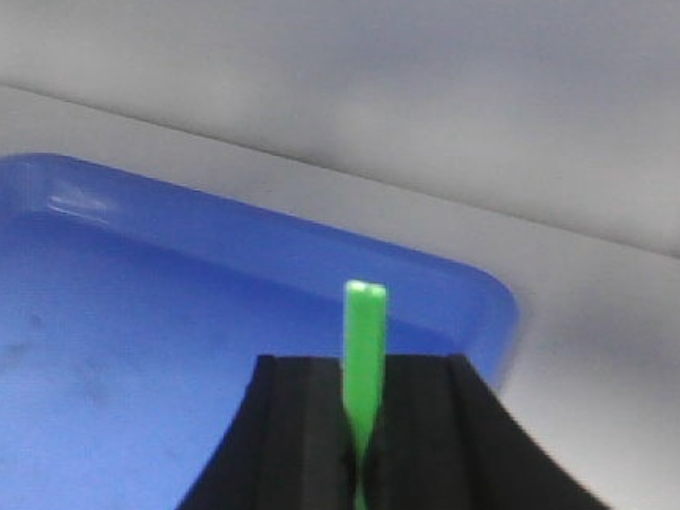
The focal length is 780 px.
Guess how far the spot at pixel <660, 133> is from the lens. About 17.8 in from the camera.
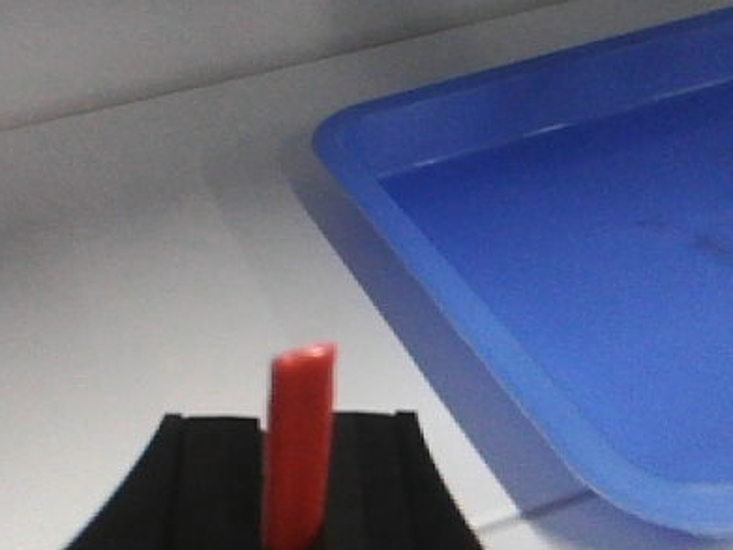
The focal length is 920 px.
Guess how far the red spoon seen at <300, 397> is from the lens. About 3.3 in from the camera.
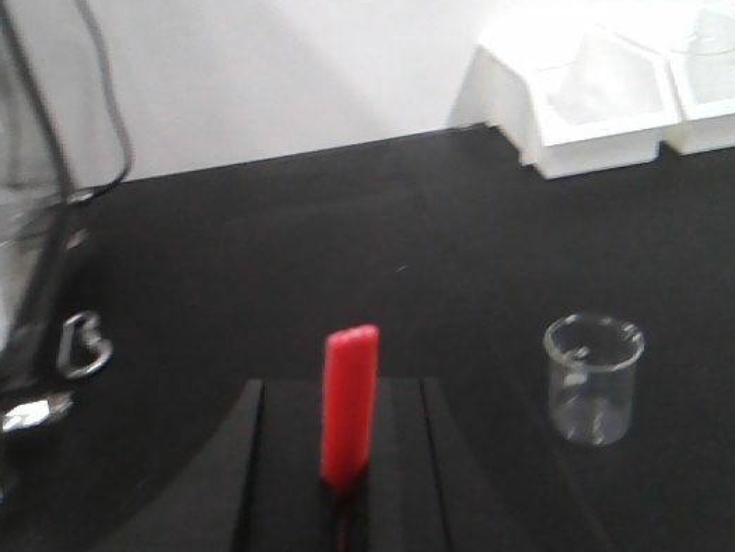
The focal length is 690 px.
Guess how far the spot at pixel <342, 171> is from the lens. About 34.9 in from the camera.
